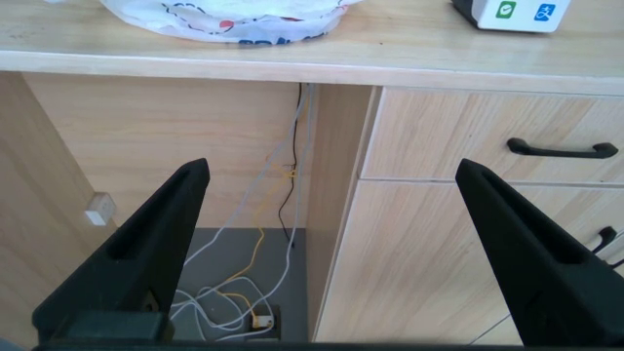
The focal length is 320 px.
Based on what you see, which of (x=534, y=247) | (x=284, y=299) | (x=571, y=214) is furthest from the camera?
(x=284, y=299)

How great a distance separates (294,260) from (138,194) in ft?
1.926

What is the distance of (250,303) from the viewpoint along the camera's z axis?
106.6cm

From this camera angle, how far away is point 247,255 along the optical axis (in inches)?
45.73

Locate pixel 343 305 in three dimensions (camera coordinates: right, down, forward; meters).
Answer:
(0.073, 0.246, 0.658)

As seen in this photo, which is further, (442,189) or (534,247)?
(442,189)

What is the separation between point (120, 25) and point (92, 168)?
2.822ft

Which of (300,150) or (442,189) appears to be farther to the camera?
(300,150)

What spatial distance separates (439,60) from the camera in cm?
31.0

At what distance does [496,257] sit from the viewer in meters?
0.105

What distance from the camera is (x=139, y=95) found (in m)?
0.829

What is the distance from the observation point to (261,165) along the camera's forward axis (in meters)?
1.007

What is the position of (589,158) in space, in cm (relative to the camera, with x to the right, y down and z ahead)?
(31.5, -3.0, 35.5)

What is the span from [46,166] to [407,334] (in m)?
1.043

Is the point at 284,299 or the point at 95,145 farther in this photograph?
the point at 284,299

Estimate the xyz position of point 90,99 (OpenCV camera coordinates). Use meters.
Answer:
(-0.566, -0.222, 0.836)

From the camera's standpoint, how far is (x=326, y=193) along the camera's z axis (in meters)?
0.641

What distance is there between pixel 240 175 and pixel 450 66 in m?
0.818

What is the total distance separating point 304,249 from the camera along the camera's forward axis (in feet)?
3.897

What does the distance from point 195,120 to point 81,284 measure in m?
0.879

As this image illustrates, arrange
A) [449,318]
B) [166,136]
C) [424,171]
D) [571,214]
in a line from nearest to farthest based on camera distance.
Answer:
1. [424,171]
2. [571,214]
3. [449,318]
4. [166,136]

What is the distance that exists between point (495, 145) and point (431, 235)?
0.574 ft

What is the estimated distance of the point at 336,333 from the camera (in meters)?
0.778
